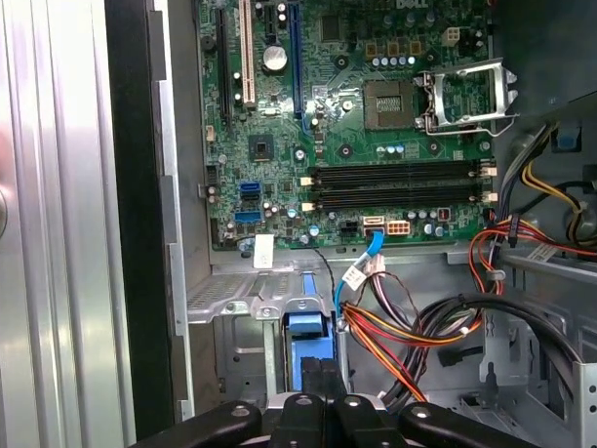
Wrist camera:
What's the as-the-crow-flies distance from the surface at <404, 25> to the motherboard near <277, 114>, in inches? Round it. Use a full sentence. The vector from the surface at <404, 25> to the motherboard near <277, 114> has a length of 5 inches.
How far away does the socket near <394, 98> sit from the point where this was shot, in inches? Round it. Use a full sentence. The distance between the lens and the socket near <394, 98> is 13 inches.
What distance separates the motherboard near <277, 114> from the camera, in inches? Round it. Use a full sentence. From the viewpoint of this photo, the motherboard near <277, 114> is 13 inches away.
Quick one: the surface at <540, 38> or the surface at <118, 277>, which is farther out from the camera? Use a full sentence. In this photo, of the surface at <118, 277> and the surface at <540, 38>, the more distant one is the surface at <118, 277>.
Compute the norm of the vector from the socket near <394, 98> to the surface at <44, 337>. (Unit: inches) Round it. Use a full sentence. The distance from the socket near <394, 98> to the surface at <44, 337> is 15 inches.
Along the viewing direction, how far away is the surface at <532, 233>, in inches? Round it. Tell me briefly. The surface at <532, 233> sits 12 inches from the camera.
